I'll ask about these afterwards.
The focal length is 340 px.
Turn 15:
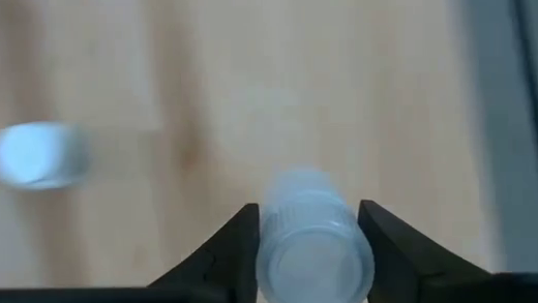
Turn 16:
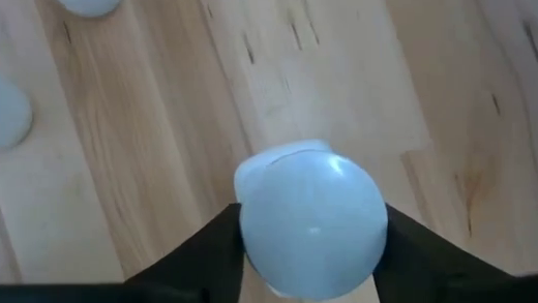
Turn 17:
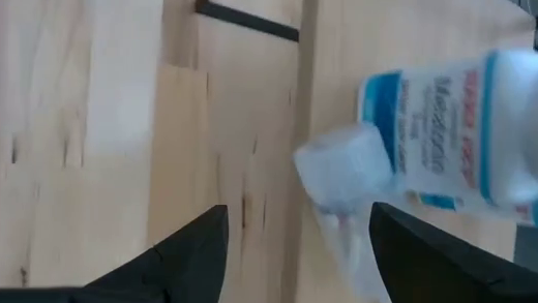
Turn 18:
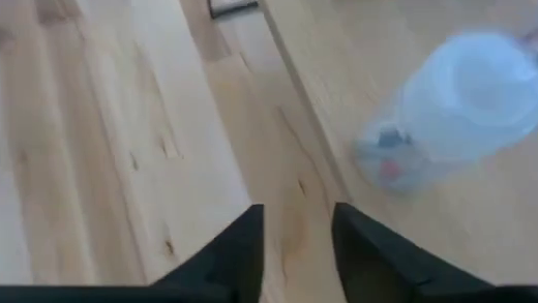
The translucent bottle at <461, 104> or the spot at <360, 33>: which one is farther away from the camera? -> the spot at <360, 33>
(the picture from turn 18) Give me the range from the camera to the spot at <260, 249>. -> 8.4 centimeters
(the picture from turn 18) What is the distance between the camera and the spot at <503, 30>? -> 16.9 centimeters
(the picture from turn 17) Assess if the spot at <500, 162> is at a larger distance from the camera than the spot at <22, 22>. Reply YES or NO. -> NO
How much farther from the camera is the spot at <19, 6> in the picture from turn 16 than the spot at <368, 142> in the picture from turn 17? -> 4.7 centimeters
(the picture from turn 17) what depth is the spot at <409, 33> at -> 16.7 centimeters
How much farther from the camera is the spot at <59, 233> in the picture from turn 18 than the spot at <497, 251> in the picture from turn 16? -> 7.6 centimeters
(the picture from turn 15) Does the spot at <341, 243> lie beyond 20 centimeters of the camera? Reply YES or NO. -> NO
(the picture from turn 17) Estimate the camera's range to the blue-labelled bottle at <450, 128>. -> 11.3 centimeters
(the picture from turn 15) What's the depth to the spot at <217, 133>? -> 34.5 centimeters
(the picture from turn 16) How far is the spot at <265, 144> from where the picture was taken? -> 17.3 centimeters
